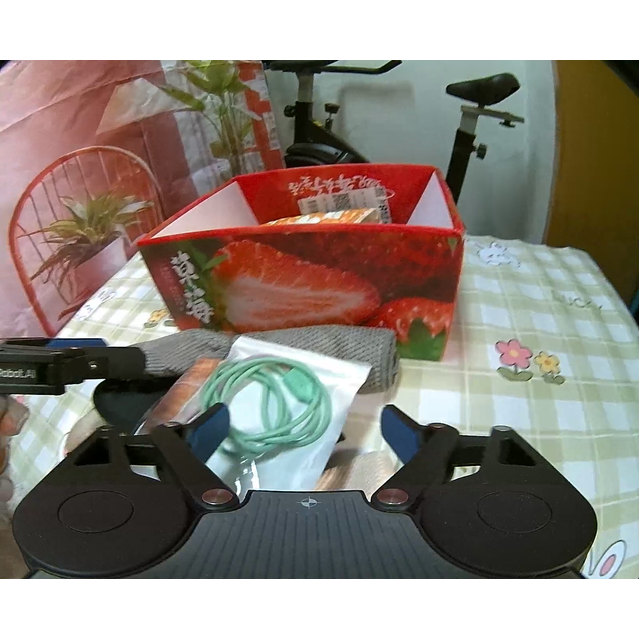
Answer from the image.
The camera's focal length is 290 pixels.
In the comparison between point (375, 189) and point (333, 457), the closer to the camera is point (333, 457).
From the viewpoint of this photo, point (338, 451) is 213 millimeters away.
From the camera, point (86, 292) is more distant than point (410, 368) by 292 millimeters.
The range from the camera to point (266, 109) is 792 millimeters.
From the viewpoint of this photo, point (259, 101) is 755 millimeters away.
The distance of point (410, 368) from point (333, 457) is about 108 millimeters.
